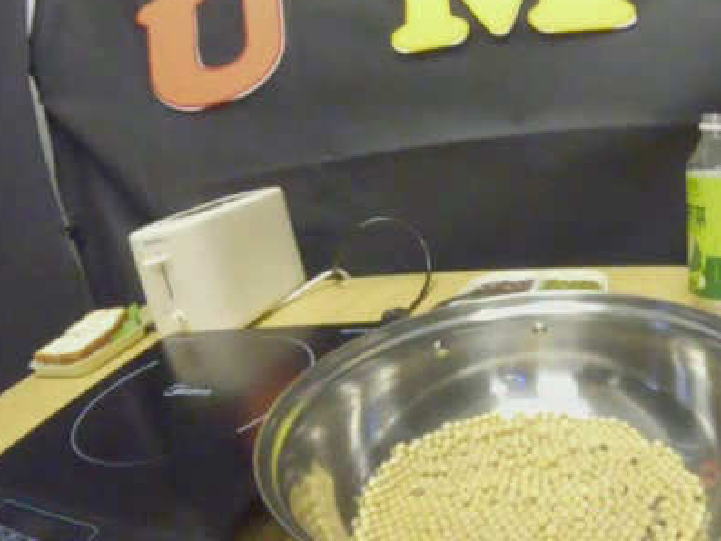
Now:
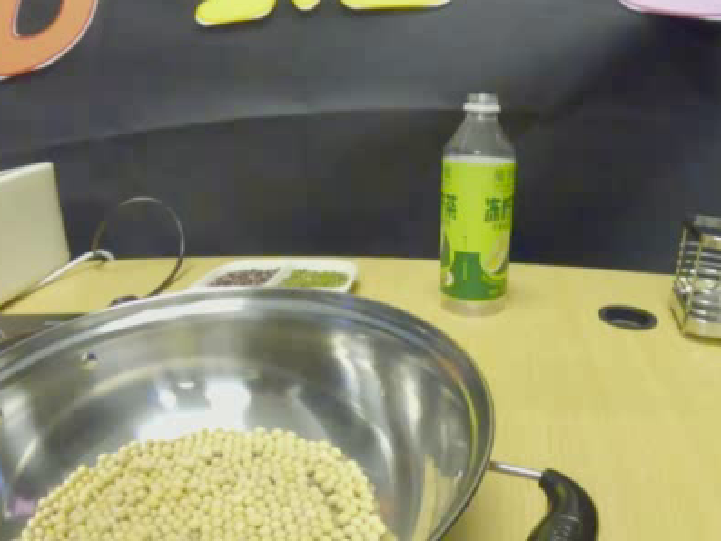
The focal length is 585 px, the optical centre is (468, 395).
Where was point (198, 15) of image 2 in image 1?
[394, 43]
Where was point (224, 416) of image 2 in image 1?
[551, 404]
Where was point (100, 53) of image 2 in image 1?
[299, 82]
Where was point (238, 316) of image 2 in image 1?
[566, 317]
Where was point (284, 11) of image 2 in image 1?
[479, 37]
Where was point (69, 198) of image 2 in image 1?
[297, 220]
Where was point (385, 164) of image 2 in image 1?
[605, 179]
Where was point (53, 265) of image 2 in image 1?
[294, 284]
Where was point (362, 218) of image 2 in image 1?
[581, 231]
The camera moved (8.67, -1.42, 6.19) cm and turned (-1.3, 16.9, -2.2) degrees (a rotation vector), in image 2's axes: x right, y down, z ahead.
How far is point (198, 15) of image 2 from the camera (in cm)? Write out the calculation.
In image 1: (394, 43)
Lens distortion: too large to triangulate
Estimated depth ≈ 58.8 cm
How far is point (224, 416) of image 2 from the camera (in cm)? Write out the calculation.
In image 1: (551, 404)
Lens distortion: too large to triangulate
Estimated depth ≈ 31.9 cm
